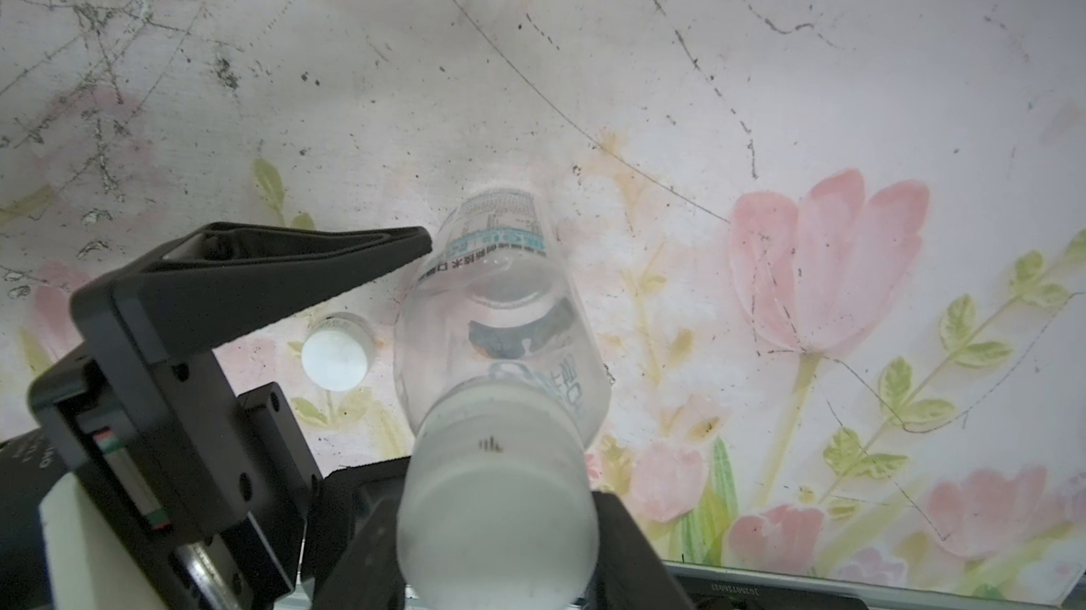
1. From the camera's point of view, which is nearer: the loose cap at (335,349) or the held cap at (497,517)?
the held cap
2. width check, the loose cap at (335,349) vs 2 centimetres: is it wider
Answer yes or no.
yes
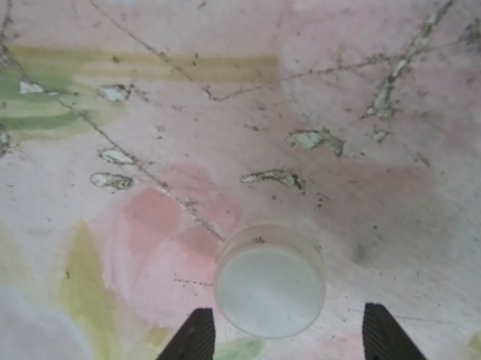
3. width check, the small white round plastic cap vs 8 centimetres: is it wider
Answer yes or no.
no
